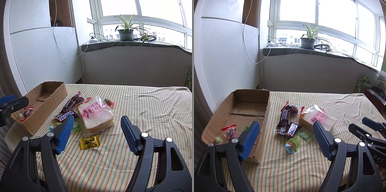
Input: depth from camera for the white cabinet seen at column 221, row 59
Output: 26.2 centimetres.
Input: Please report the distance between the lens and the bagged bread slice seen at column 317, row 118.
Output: 26.7 centimetres.
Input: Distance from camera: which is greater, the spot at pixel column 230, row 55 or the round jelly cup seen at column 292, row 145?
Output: The spot at pixel column 230, row 55.
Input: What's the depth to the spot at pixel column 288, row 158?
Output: 18.8 centimetres.
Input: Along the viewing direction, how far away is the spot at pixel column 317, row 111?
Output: 28.3 centimetres.
